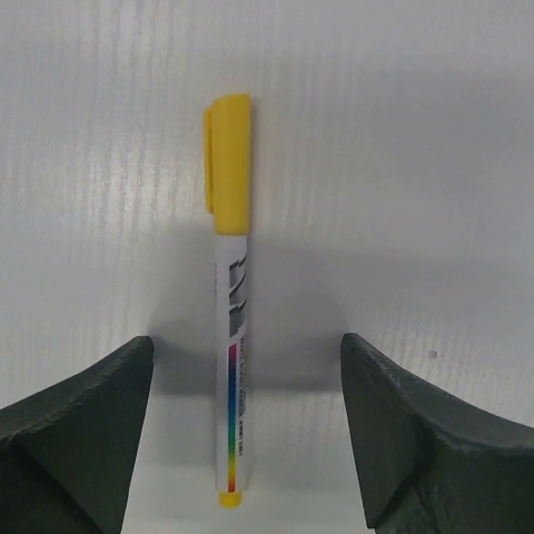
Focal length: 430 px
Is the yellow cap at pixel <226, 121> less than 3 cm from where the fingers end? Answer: No.
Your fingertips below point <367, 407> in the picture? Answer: No.
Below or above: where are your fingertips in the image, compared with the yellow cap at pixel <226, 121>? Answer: Below.
